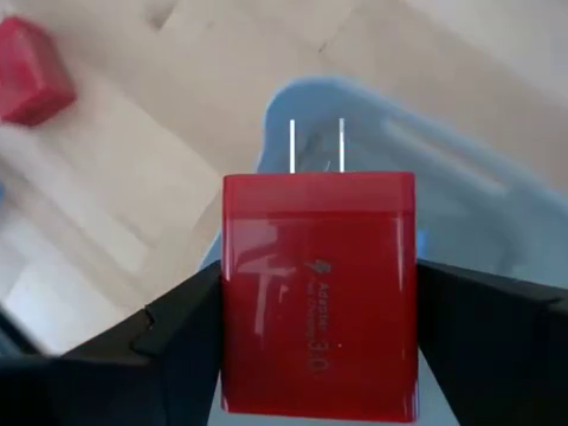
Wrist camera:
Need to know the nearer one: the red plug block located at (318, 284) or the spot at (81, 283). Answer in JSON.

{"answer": "red plug block located at (318, 284)"}

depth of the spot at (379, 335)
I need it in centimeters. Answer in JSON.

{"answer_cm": 8.5}

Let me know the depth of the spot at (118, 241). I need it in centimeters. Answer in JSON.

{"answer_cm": 26.2}

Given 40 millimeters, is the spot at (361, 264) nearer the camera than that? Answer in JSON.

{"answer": false}

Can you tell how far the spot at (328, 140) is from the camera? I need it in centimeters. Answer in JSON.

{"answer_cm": 22.1}

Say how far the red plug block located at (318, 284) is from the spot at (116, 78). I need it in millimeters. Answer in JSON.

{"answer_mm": 235}

